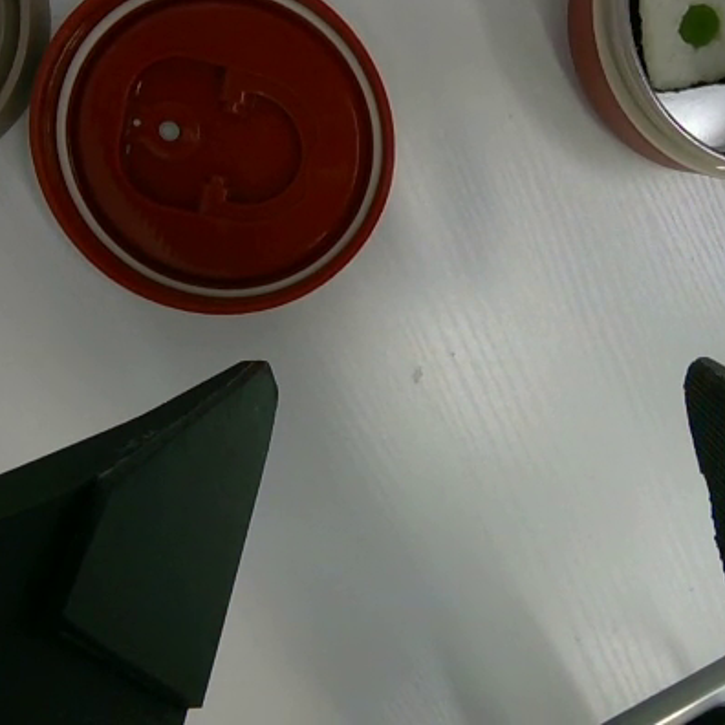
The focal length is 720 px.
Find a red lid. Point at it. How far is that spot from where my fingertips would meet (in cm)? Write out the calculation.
Where the fingertips would meet: pixel (473, 379), depth ≈ 14.9 cm
Red lid: pixel (213, 125), depth ≈ 24.7 cm
Forward = object depth − fingertip depth = 24.7 − 14.9 = 9.8 cm
Right of the fingertips ≈ -8.9 cm
Down from the fingertips ≈ -7.5 cm
Total distance = √(forward² + right² + down²) = √(9.8² + (-8.9)² + (-7.5)²) = 15.2 cm
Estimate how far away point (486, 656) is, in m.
0.313
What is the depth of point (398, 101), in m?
0.261
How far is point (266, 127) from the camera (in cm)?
24.9
